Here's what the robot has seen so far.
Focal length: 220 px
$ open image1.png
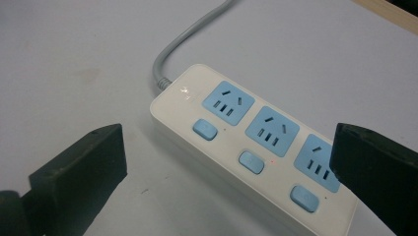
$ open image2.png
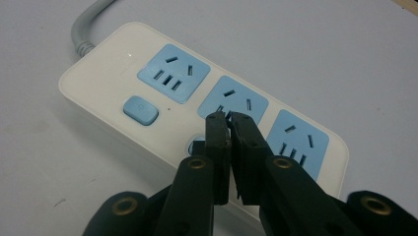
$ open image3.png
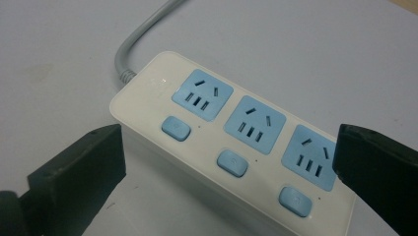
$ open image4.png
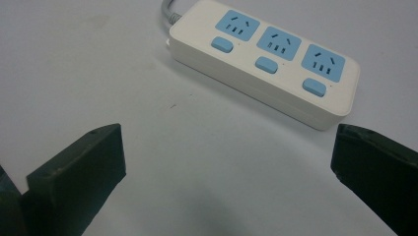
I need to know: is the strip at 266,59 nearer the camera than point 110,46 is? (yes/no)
Yes
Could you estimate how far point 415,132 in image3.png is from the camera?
18.5cm
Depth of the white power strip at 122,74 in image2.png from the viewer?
12.5cm
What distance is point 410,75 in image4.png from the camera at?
23.0cm
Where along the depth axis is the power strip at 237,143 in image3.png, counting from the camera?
13.8cm
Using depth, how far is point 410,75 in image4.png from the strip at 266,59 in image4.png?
17.7cm
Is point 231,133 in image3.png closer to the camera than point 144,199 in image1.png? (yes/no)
Yes
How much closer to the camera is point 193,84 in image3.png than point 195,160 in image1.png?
2.6cm
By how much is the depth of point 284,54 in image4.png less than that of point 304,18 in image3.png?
5.8cm
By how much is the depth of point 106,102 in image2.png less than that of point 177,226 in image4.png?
2.6cm
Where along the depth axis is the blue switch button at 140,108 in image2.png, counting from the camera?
11.6cm
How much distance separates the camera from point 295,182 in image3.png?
12.9cm
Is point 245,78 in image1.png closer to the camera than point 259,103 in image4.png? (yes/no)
No
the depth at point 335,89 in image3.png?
20.1cm
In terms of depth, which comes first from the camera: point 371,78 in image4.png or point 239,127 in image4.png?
Point 239,127 in image4.png
